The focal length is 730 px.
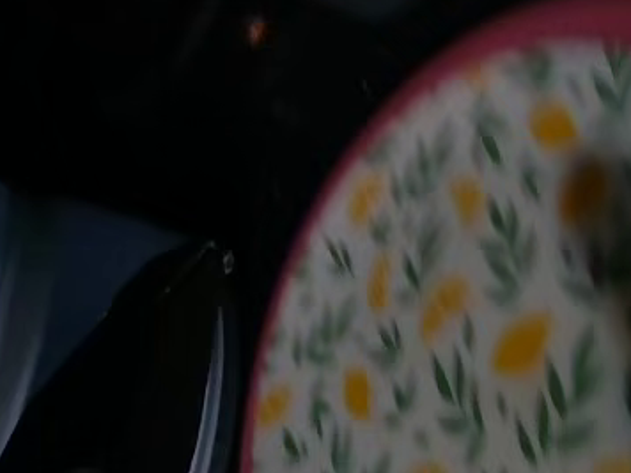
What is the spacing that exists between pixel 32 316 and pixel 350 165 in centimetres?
15.1

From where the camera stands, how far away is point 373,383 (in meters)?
0.234

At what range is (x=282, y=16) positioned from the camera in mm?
398

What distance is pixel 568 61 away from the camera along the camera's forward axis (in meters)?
0.177

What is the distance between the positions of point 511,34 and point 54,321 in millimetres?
225

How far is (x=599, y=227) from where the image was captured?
164mm

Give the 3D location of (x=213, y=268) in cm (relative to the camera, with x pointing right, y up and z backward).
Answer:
(-1.4, -0.4, -10.6)

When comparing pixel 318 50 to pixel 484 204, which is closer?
pixel 484 204

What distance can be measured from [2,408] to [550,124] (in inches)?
9.48

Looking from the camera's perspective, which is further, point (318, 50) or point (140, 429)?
point (318, 50)

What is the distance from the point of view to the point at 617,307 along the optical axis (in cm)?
15.7

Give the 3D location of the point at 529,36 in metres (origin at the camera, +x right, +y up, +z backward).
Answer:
(0.059, 0.055, -0.191)

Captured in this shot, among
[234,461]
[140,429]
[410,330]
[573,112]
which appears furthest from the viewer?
[234,461]

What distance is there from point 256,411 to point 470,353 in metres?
0.111

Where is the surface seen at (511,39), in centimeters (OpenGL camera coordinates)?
(5.6, 5.6, -19.8)

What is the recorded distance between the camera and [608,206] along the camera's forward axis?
0.531 feet

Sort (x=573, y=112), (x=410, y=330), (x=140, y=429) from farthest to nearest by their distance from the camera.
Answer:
(x=410, y=330) > (x=573, y=112) > (x=140, y=429)

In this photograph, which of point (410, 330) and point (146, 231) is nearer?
point (410, 330)

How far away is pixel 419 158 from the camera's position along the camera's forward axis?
23.1 cm

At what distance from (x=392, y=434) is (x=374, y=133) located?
0.329ft

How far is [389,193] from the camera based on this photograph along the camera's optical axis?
0.243m

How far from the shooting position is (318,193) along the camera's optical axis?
0.967 ft

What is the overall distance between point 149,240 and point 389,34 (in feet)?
0.526
